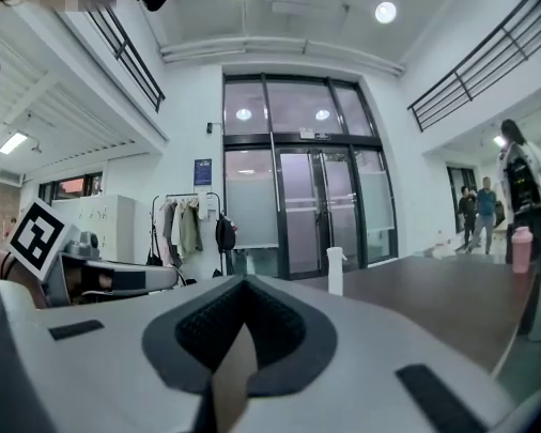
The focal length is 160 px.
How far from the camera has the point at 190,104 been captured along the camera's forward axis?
2.40m

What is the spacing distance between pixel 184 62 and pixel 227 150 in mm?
2588

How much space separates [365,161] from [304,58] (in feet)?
9.09

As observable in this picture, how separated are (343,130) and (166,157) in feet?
11.89

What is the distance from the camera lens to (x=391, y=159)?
2949 millimetres

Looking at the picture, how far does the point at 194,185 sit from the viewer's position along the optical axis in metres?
2.36

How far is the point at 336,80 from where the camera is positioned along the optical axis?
3.21m

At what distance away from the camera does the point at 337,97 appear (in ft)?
10.37

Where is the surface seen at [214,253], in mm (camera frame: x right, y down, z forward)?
(-833, 581, 2320)

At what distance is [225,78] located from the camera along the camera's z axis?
9.215ft

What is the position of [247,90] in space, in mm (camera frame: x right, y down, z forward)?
(-419, -2755, 2880)

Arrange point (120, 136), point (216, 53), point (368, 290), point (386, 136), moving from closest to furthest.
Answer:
point (368, 290) < point (120, 136) < point (216, 53) < point (386, 136)

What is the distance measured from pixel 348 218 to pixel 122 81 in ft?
13.13

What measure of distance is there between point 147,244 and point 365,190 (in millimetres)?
4187

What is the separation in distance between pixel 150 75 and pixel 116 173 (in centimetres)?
196.4

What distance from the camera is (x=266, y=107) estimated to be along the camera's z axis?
2902mm

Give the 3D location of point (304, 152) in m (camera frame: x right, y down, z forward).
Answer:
(0.677, -1.224, 2.977)

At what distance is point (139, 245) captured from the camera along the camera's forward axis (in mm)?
2192

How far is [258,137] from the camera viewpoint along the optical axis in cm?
276.9

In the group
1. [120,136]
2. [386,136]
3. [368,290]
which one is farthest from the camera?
[386,136]

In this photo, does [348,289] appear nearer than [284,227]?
Yes

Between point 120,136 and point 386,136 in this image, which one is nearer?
point 120,136
